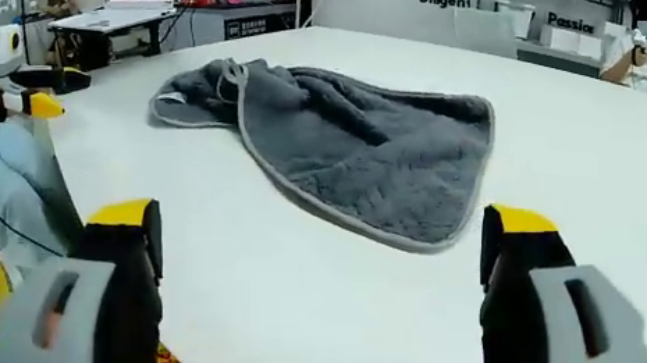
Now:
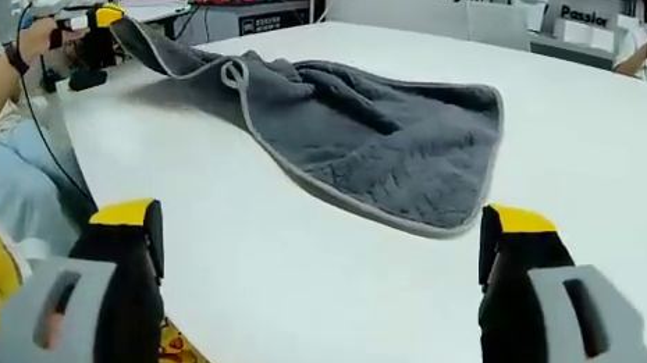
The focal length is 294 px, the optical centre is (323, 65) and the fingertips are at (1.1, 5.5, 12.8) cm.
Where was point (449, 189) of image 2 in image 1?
[435, 202]
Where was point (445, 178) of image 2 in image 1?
[432, 191]
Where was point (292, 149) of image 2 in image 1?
[281, 158]
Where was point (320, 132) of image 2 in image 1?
[309, 142]
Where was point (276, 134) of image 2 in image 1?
[266, 142]
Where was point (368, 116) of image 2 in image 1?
[358, 126]
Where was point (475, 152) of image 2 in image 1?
[463, 164]
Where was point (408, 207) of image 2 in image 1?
[392, 221]
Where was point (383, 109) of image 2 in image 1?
[373, 119]
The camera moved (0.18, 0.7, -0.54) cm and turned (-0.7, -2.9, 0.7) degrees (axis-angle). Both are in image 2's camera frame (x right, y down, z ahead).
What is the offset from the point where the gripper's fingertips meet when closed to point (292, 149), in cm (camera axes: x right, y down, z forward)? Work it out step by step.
Same point in image 1: (281, 158)
Lens distortion: small
Without the rotation = (281, 158) rotated by (0.7, 2.9, -0.7) degrees = (297, 154)
Shift in x = 297 - 292 = 5 px, too small to triangulate
Depth by eye: about 31.5 cm
Right of the camera: about -3.4 cm
Down from the camera: about 9.4 cm
Offset = (right, down, depth) - fingertips = (-3.4, 9.4, 31.5) - (1.1, 5.5, 12.8) = (-4.5, 3.9, 18.7) cm
Would the fingertips close on that exact spot? no
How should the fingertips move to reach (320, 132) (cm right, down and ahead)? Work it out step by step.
Same point in image 1: (309, 142)
Lens distortion: small
Without the rotation = (309, 142) rotated by (0.7, 2.9, -0.7) degrees = (325, 138)
Shift in y = 138 - 132 = 6 px, too small to triangulate
Depth by eye: about 34.6 cm
Right of the camera: about -0.3 cm
Down from the camera: about 8.1 cm
Offset = (right, down, depth) - fingertips = (-0.3, 8.1, 34.6) - (1.1, 5.5, 12.8) = (-1.4, 2.6, 21.8) cm
Would the fingertips close on that exact spot? no
